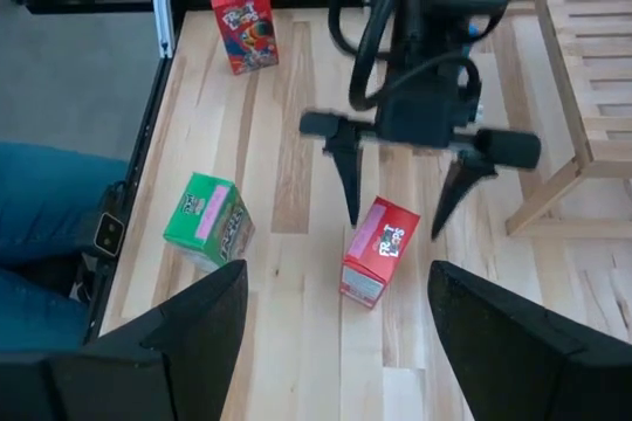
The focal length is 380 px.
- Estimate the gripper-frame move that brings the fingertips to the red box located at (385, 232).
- 0.060 m right / 0.076 m down / 0.209 m forward
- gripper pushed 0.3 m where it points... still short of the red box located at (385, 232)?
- no
